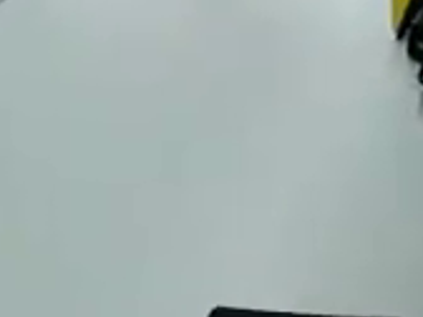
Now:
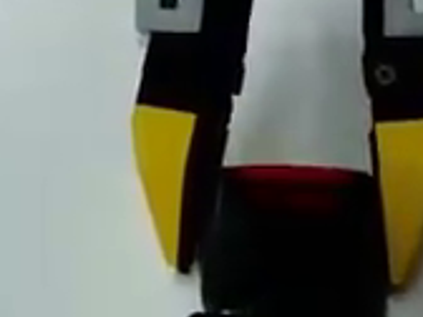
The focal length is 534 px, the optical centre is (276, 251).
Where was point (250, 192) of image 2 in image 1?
moved
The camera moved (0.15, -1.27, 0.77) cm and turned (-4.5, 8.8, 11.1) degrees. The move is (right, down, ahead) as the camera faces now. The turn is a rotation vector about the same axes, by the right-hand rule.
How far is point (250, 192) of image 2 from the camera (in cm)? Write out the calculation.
Same point in image 1: it moved, so can't triangulate
Estimated depth ≈ 14.3 cm
